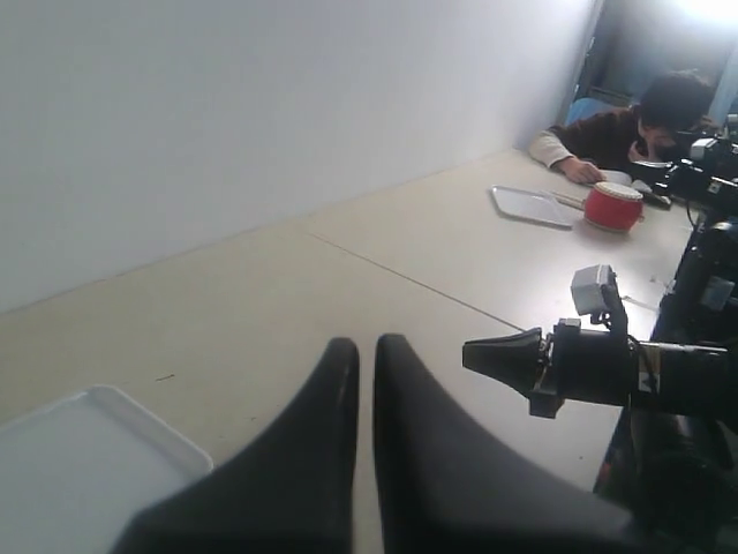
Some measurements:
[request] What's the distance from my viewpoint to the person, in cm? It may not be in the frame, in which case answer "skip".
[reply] The depth is 177.0 cm.
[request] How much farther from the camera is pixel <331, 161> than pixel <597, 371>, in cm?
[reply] Roughly 70.0 cm farther from the camera.
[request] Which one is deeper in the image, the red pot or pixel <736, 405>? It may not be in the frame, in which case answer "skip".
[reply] Farther: the red pot
